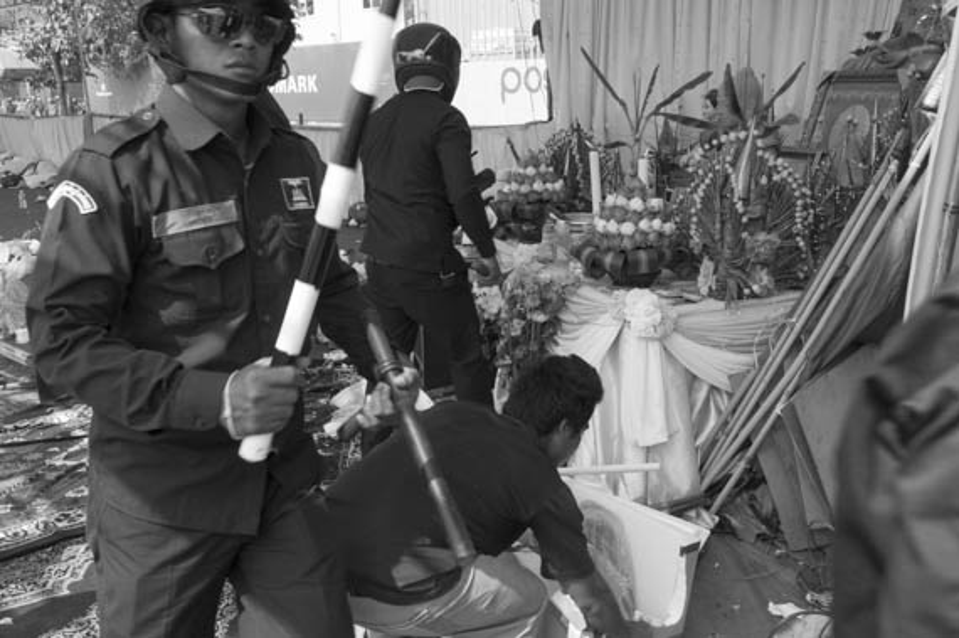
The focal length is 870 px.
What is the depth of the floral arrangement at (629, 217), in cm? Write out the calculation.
Edge pixels: (592, 222), (673, 222)
Real span ≈ 35.1 cm
Apparent span = 673 - 592 = 81 px
Depth = focal length * real span / apparent span = 870 * 35.1 / 81 = 377.0 cm
